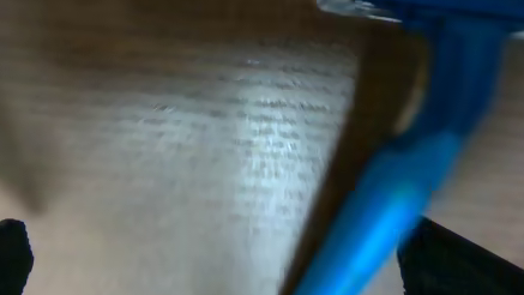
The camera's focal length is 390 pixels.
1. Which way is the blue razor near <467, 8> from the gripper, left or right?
right
